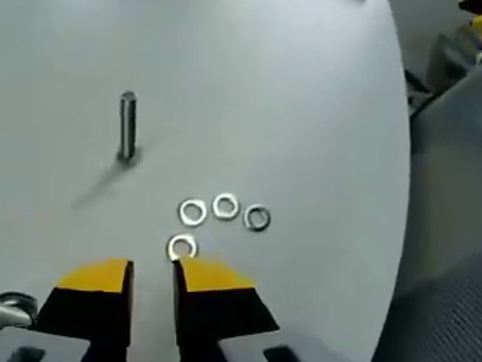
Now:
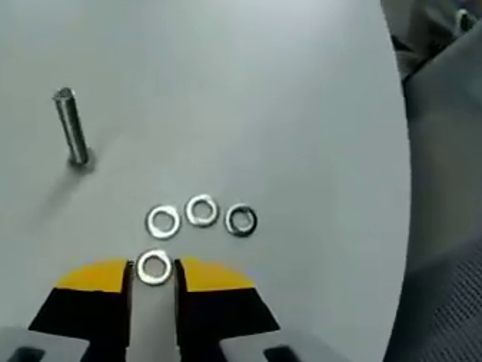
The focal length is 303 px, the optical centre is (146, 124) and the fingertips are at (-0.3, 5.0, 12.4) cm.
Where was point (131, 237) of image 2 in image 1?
[165, 222]
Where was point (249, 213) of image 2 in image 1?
[264, 213]
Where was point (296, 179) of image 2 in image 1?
[307, 189]
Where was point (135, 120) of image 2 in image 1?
[174, 128]
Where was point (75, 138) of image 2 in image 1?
[128, 135]
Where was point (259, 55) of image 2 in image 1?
[284, 82]
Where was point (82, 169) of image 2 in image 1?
[127, 163]
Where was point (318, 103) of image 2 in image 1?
[332, 127]
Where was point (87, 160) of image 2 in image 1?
[133, 156]
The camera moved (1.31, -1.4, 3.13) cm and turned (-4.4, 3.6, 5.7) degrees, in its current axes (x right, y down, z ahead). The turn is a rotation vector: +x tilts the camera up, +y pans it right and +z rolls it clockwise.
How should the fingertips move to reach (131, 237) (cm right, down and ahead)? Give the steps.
Match in image 1: (165, 222)
Lens distortion: small
Corrected for the turn = (165, 222) rotated by (4.4, -3.6, -5.7) degrees = (154, 195)
Shift in y = 195 - 237 = -42 px
Pixels from centre = 195 - 124 = 71 px
Depth = (focal length * move down - pixels from centre * move ahead) / shift = (303 * (-1.4) - 71 * 3.13) / (-42) = (-424.2 - 222.23) / (-42) = -646.43 / (-42) = 15.4 cm
Right of the camera: about -0.8 cm
Down from the camera: about 6.0 cm
Offset = (right, down, depth) - fingertips = (-0.8, 6.0, 15.4) - (-0.3, 5.0, 12.4) = (-0.5, 1.0, 3.0) cm
Is that point where the fingertips would close? no
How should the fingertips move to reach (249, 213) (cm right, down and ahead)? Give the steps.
Match in image 1: (264, 213)
Lens distortion: significant, but it mostly cancels in the depth
Corrected for the turn = (264, 213) rotated by (4.4, -3.6, -5.7) degrees = (247, 176)
Shift in y = 176 - 213 = -37 px
Pixels from centre = 176 - 124 = 52 px
Depth = (focal length * move down - pixels from centre * move ahead) / shift = (303 * (-1.4) - 52 * 3.13) / (-37) = (-424.2 - 162.76) / (-37) = -586.96 / (-37) = 15.9 cm
Right of the camera: about 5.8 cm
Down from the camera: about 5.1 cm
Offset = (right, down, depth) - fingertips = (5.8, 5.1, 15.9) - (-0.3, 5.0, 12.4) = (6.1, 0.1, 3.5) cm
Is that point where the fingertips would close? no
